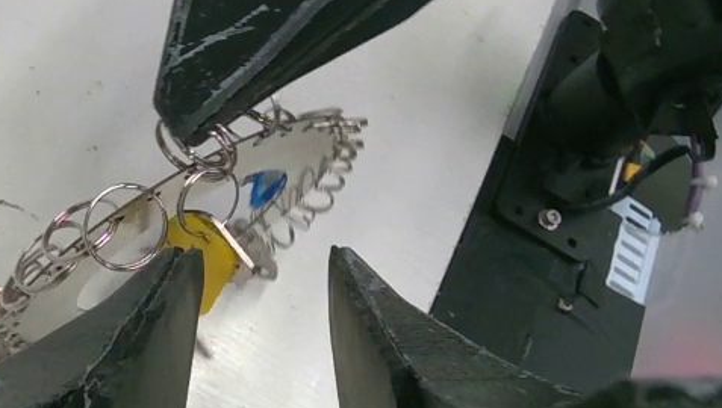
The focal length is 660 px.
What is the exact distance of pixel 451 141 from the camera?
44.2 cm

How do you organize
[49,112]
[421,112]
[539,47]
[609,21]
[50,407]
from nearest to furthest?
[50,407] < [49,112] < [609,21] < [421,112] < [539,47]

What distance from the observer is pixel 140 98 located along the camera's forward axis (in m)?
0.38

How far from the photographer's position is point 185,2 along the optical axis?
0.15 m

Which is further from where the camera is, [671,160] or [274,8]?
[671,160]

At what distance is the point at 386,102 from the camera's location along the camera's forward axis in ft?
1.43

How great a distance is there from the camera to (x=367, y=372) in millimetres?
97

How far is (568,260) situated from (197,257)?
342 mm

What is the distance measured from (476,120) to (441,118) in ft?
0.08

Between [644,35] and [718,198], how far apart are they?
190mm

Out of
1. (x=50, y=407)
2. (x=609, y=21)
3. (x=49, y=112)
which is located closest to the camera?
(x=50, y=407)

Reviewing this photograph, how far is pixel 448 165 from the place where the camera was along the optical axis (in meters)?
0.43

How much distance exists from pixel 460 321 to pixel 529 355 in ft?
0.15

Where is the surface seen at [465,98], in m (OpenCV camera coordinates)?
(0.069, -0.072, 0.458)

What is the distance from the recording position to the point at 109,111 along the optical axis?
369 millimetres

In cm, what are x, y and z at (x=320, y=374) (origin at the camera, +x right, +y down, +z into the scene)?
(-2.3, 9.2, 36.0)

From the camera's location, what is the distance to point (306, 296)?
372 millimetres

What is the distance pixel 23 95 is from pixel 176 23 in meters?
0.25

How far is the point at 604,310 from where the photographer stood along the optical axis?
435 millimetres

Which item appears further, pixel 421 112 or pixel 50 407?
pixel 421 112

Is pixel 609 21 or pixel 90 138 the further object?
pixel 609 21

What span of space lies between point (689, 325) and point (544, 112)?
165mm

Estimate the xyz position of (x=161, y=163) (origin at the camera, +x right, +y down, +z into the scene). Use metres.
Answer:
(-0.116, -0.023, 0.369)
